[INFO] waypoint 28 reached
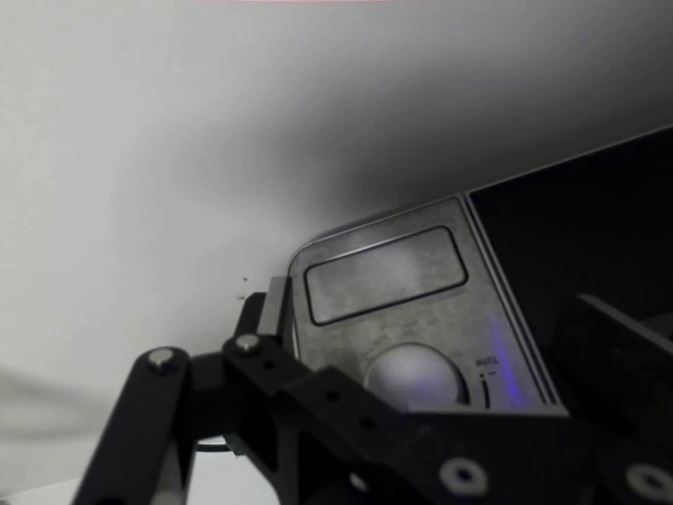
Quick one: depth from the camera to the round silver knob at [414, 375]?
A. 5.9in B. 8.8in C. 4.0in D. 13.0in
A.
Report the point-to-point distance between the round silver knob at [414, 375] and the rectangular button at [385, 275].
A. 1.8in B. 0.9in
A.
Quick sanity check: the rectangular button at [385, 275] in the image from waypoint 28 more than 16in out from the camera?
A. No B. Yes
A.
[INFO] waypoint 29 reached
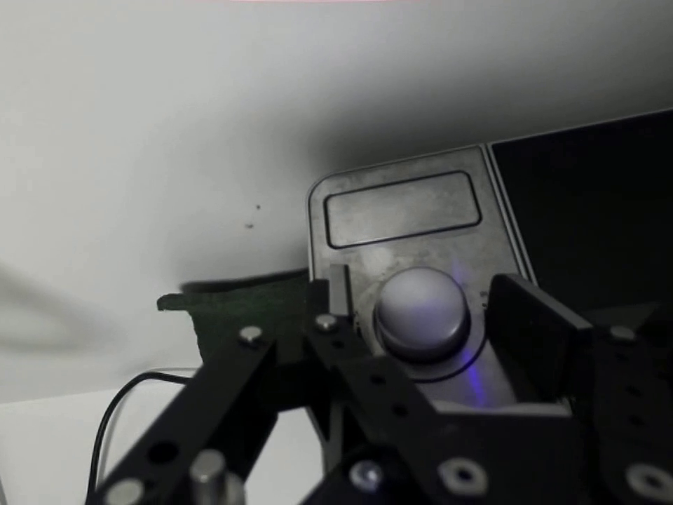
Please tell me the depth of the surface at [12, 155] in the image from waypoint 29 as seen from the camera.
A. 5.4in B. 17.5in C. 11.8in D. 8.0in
D.
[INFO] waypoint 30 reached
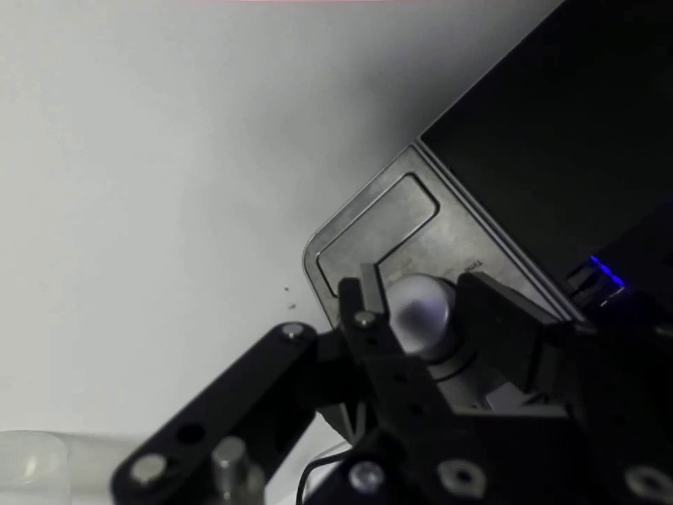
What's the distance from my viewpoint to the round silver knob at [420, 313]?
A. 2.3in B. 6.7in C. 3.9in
B.
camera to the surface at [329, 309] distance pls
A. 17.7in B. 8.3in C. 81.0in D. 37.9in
B.
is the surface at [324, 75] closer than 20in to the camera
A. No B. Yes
B.
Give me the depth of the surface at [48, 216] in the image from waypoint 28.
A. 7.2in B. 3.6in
A.
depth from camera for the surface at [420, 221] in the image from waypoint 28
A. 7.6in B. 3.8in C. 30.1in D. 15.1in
A.
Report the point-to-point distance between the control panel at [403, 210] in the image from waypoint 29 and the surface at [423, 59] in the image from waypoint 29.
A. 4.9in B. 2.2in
B.
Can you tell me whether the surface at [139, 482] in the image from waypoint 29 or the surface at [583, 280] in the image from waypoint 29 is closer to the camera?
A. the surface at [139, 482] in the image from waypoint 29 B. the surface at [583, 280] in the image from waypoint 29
A.
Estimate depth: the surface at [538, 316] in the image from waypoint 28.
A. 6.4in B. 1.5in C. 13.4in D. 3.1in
A.
